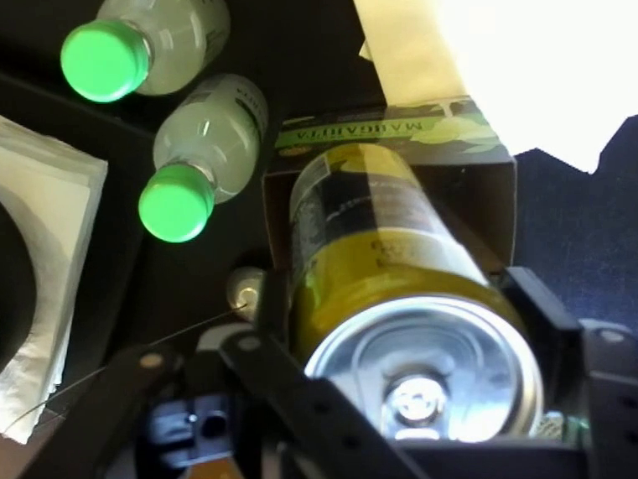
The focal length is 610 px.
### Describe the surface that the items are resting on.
The items are on a dark, mostly black surface.

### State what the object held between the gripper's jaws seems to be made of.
It seems to be made of shiny metal, probably aluminium.

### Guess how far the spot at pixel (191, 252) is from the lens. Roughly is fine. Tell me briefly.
409 millimeters or so.

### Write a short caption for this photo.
A robot gripper holds a drink near a box and two small bottles.

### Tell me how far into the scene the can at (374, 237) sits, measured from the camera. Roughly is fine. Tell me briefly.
159 millimeters, roughly.

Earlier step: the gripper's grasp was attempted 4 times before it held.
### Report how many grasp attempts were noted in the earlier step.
4 attempts

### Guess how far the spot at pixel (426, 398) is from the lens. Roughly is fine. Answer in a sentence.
I'd say 140 millimeters.

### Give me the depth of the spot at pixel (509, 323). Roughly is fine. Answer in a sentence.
It's 137 millimeters away.

